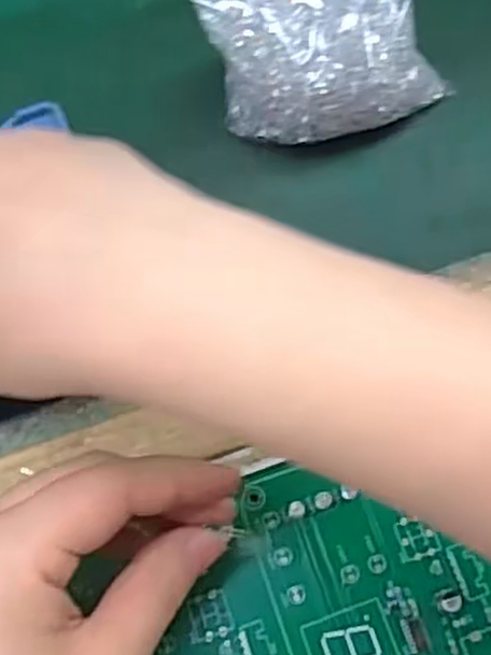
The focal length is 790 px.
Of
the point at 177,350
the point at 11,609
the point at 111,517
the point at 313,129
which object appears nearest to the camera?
the point at 177,350

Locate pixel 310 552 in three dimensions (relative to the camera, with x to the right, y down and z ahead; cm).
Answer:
(2.3, 7.8, 28.3)

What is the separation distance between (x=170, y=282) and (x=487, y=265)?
0.17 metres

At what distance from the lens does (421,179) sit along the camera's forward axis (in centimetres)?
32.0

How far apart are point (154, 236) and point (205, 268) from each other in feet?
0.05

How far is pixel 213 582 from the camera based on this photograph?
281mm

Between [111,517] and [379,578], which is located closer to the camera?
[111,517]

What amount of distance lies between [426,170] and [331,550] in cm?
15.5

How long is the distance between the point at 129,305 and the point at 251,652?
0.15m

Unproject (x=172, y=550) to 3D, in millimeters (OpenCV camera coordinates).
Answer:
(-22, 66, 241)

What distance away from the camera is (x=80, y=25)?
360mm

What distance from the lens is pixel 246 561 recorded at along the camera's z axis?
0.926 ft

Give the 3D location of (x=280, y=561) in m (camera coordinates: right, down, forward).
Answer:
(0.012, 0.081, 0.281)

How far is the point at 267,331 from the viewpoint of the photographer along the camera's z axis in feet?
0.55

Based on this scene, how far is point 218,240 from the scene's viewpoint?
6.92 inches

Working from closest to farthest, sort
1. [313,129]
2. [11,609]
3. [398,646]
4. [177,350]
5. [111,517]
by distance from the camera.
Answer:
1. [177,350]
2. [11,609]
3. [111,517]
4. [398,646]
5. [313,129]

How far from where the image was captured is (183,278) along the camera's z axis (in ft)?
0.56

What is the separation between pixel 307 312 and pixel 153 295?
1.30 inches

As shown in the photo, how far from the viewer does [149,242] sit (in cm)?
17.5

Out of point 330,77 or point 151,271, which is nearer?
point 151,271

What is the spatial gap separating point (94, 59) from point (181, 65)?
0.04m

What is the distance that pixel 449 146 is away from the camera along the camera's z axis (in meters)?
0.33

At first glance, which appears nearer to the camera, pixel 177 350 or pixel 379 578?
pixel 177 350
